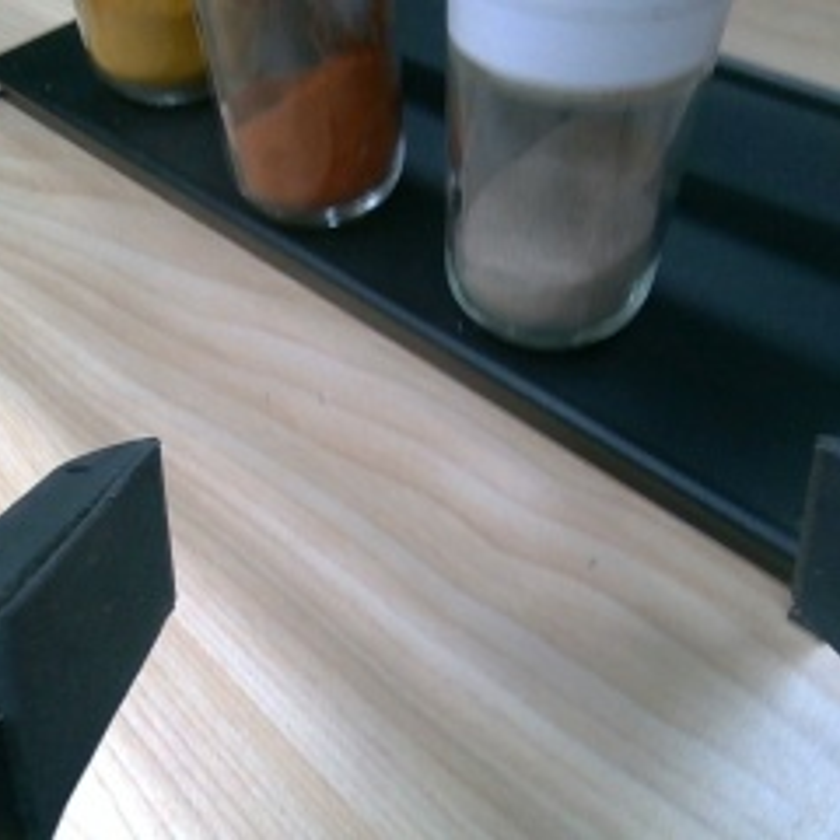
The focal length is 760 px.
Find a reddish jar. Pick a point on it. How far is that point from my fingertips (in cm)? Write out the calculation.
Where the fingertips would meet: pixel (468, 464), depth ~ 11.2 cm
Reddish jar: pixel (306, 106), depth ~ 21.6 cm
Ahead = object depth - fingertip depth = 21.6 - 11.2 = 10.4 cm
Right of the fingertips ~ -3.8 cm
Down from the fingertips ~ -9.6 cm
Straight-line distance = sqrt(ahead**2 + right**2 + down**2) = sqrt(10.4**2 + (-3.8)**2 + (-9.6)**2) = 14.7 cm
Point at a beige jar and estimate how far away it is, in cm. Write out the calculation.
Location: (568, 173)
Opposite edges: (449, 175), (673, 175)
Span in pixels = 673 - 449 = 224 px
Real span ~ 5.3 cm
Depth = focal length * real span / span in pixels = 760 * 5.3 / 224 = 18.0 cm
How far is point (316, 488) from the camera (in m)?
0.210
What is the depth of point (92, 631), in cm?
7.4
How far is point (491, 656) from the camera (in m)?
0.180
